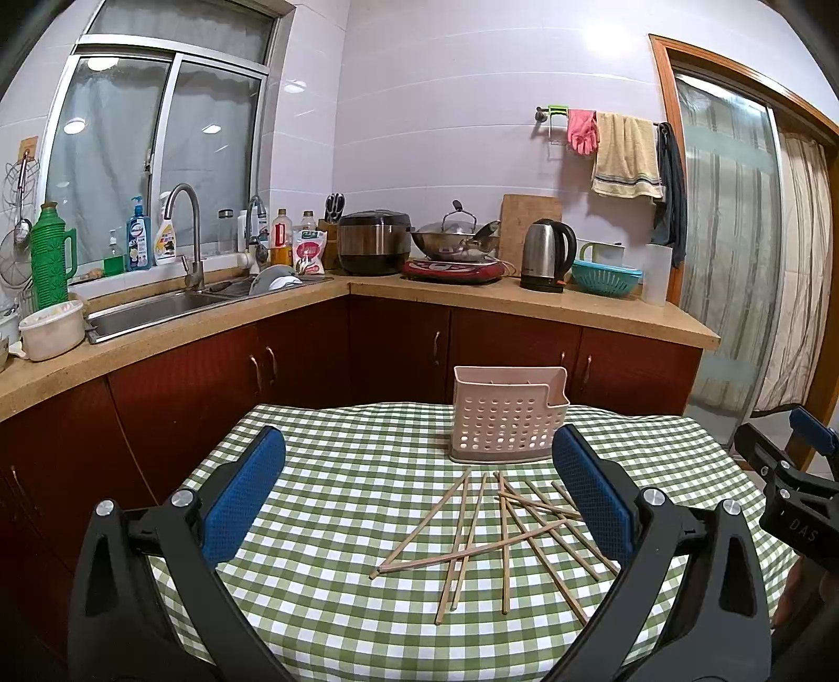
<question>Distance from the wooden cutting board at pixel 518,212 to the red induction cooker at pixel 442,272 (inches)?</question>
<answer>20.8 inches.</answer>
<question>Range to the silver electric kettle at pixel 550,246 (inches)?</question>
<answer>37.0 inches.</answer>
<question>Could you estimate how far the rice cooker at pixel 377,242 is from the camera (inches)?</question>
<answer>44.4 inches.</answer>
